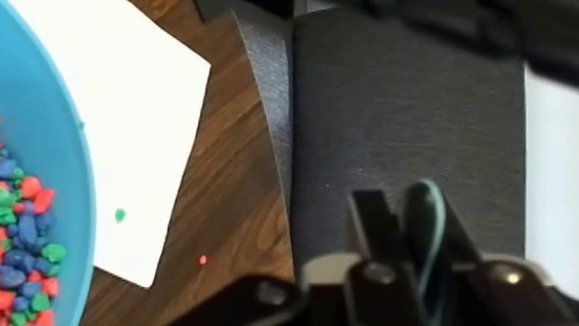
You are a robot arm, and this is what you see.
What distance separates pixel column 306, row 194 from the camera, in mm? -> 1486 millimeters
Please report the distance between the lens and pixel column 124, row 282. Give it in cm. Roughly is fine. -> 35 centimeters
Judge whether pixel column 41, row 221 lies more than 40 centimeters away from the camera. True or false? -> false
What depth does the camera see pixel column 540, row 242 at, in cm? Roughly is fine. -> 156 centimeters
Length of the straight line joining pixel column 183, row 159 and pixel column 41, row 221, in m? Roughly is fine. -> 0.13 meters
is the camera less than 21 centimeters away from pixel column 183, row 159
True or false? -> false
